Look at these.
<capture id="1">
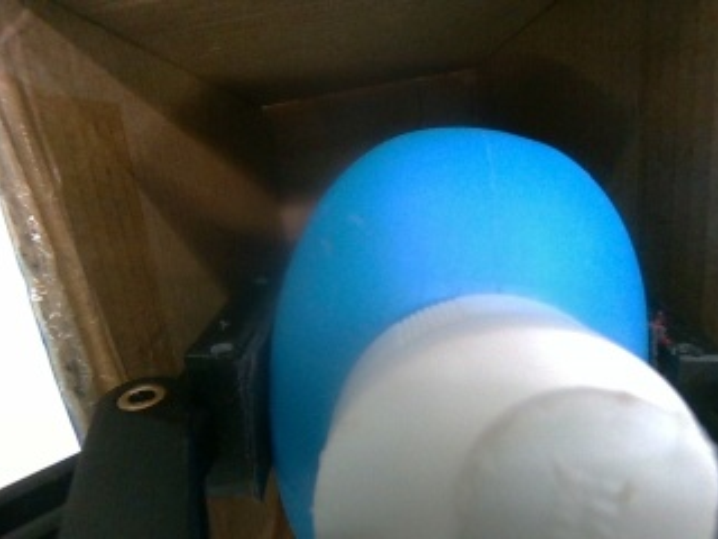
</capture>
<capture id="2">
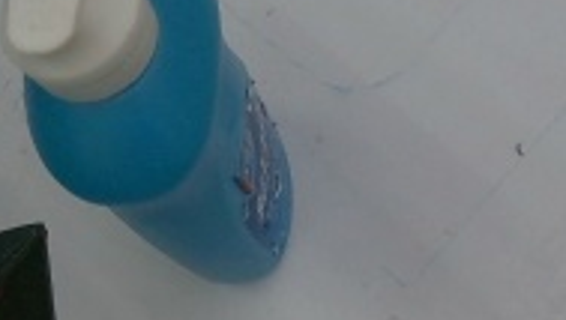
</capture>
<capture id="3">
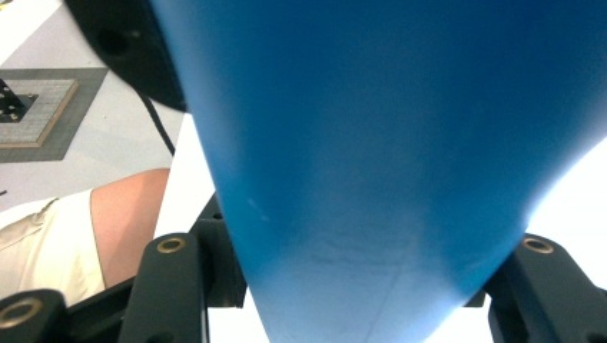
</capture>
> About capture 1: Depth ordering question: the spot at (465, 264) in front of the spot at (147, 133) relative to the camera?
Yes
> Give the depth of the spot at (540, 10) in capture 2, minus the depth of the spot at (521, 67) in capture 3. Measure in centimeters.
30.1
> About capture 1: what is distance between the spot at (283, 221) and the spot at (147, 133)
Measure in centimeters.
12.7
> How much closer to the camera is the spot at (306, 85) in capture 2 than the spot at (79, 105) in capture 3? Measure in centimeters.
44.5
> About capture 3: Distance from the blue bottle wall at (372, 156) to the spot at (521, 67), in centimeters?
1.9
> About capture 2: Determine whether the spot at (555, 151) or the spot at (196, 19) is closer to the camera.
spot at (196, 19)
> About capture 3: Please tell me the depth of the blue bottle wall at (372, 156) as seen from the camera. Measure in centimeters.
4.2
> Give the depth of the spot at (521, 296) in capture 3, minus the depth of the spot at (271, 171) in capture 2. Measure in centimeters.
-19.9
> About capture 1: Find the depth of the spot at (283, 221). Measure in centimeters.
22.1
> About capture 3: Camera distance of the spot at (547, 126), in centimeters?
3.8
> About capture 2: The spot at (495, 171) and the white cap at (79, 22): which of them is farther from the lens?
spot at (495, 171)
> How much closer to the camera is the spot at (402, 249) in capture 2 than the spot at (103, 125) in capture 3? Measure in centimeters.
44.6
